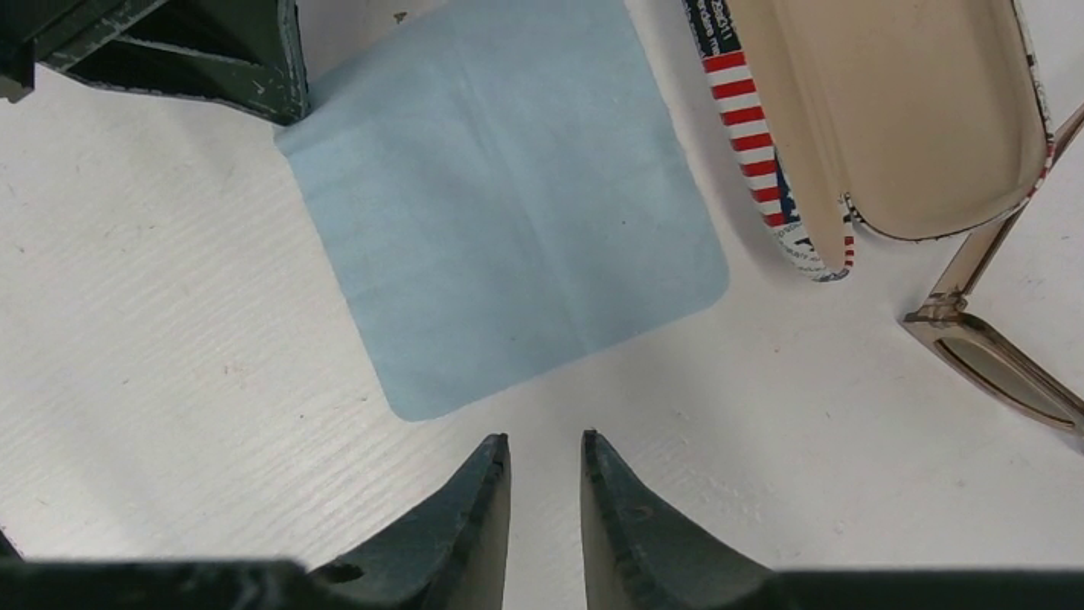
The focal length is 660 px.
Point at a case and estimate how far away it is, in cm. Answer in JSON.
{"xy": [878, 92], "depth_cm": 22.7}
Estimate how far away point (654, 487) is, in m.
0.248
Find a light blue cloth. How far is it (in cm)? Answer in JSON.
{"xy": [506, 205], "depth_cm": 24.1}
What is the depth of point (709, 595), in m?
0.038
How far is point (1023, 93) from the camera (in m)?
0.196
